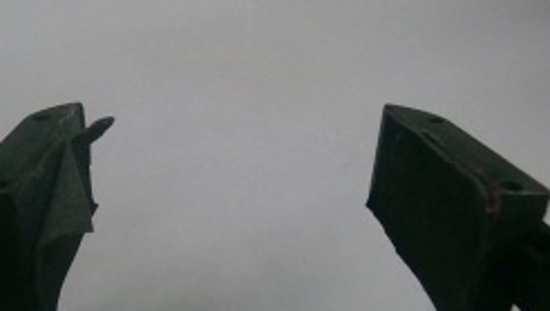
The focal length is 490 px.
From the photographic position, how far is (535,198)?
3.13 inches

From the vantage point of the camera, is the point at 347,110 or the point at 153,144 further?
the point at 347,110

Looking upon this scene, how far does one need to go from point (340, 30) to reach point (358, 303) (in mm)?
159

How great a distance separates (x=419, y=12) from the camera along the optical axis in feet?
0.96

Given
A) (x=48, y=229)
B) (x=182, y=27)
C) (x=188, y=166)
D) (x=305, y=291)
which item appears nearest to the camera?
(x=48, y=229)

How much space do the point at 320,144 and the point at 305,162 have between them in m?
0.01

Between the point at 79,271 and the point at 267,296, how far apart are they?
5.7 centimetres

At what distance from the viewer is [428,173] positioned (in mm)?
94

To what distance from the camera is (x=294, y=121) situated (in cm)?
20.6

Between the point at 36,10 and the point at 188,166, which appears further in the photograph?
the point at 36,10

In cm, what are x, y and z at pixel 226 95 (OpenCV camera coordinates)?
(-2.1, -2.6, 21.0)

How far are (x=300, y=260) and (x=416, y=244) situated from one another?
2.57 inches

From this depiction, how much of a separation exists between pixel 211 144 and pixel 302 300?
0.231 ft

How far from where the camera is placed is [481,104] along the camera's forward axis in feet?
0.79

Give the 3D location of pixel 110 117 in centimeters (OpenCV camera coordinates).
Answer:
(-6.2, -1.4, 17.7)

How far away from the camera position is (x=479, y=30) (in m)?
0.29

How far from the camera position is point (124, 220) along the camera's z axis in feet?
0.51

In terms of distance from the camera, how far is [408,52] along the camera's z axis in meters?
0.26

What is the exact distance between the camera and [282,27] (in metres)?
0.26

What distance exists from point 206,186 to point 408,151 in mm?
88

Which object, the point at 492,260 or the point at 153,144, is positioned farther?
the point at 153,144

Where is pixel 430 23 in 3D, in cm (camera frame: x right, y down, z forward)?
(8.5, -7.3, 28.7)

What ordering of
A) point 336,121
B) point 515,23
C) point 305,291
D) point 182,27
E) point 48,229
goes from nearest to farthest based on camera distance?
point 48,229
point 305,291
point 336,121
point 182,27
point 515,23
